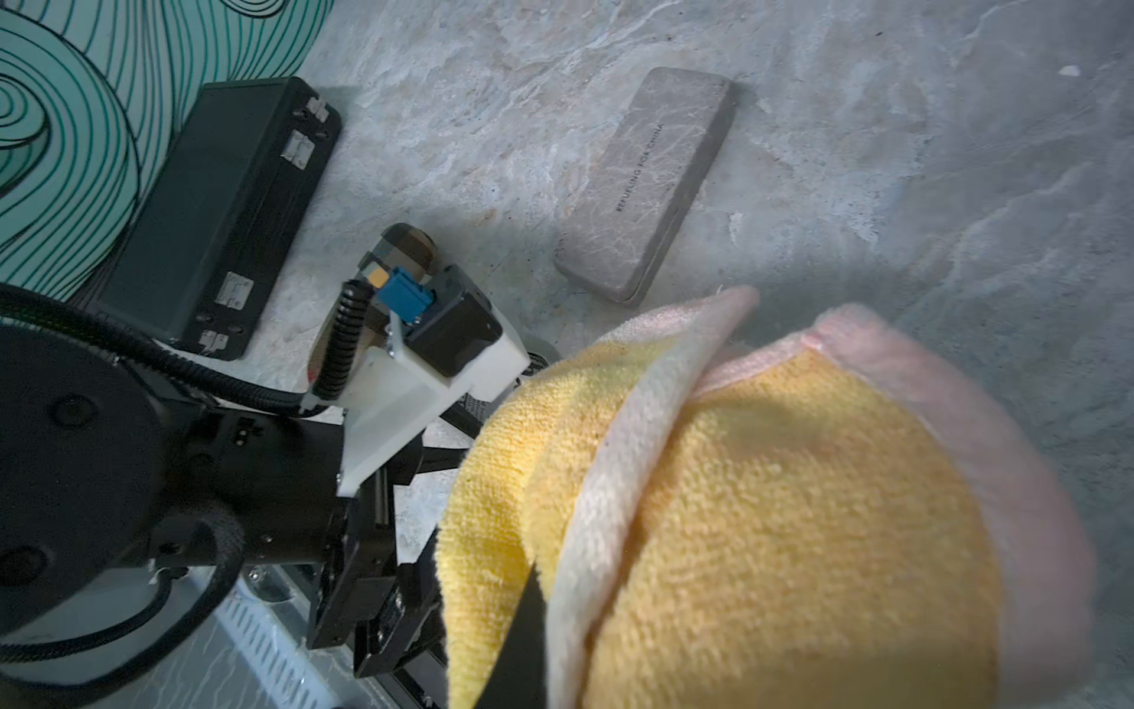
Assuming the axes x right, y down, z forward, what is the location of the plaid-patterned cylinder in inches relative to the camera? (-6.1, -3.4, 13.8)
